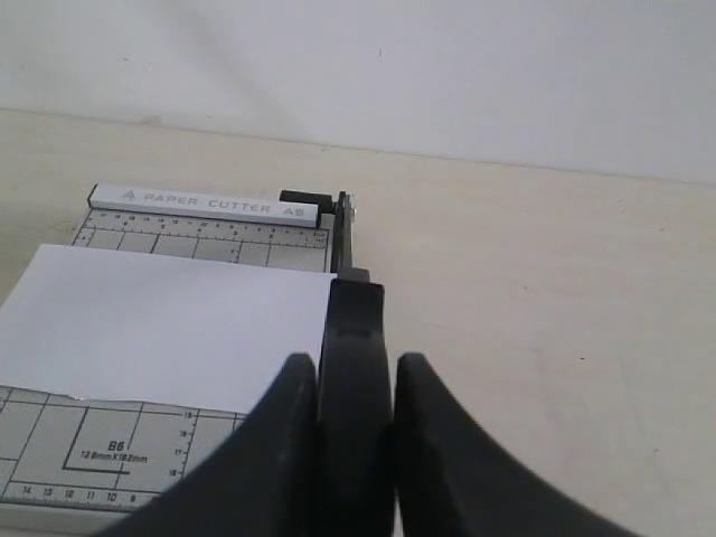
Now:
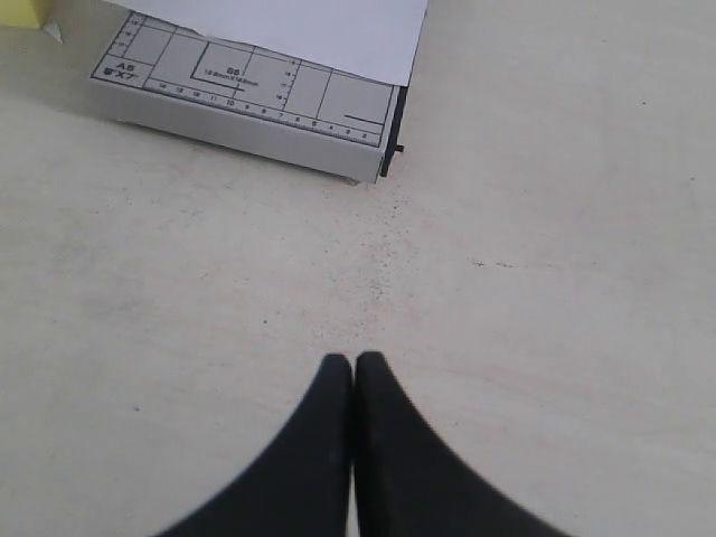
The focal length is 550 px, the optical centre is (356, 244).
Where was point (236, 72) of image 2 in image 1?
[120, 446]
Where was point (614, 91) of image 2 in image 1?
[547, 346]
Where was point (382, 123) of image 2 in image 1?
hidden
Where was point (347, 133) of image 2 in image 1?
hidden
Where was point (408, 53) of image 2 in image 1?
hidden
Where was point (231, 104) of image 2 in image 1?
[112, 499]
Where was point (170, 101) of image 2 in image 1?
[35, 512]
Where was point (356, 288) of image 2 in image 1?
out of view
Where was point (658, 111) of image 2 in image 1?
[597, 363]
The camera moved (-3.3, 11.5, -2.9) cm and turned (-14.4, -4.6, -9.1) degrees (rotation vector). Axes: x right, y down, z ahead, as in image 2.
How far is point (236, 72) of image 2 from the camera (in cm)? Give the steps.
Same point in image 1: (120, 446)
Lens distortion: small
Without the rotation = (120, 446) rotated by (14.4, 4.6, 9.1) degrees = (165, 264)
Parallax in y = 264 - 72 = 192 px
Pixels from centre = 264 - 244 = 20 px
Depth = (focal length * move down - pixels from centre * move ahead) / parallax = (550 * 11.5 - 20 * (-2.9)) / 192 = (6325 - (-58)) / 192 = 6383 / 192 = 33.2 cm
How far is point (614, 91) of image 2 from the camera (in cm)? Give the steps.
Same point in image 1: (547, 346)
Lens distortion: small
Without the rotation = (547, 346) rotated by (14.4, 4.6, 9.1) degrees = (585, 241)
Parallax in y = 241 - 91 = 150 px
Pixels from centre = 241 - 244 = -3 px
Depth = (focal length * move down - pixels from centre * move ahead) / parallax = (550 * 11.5 - (-3) * (-2.9)) / 150 = (6325 - 8.7) / 150 = 6316.3 / 150 = 42.1 cm
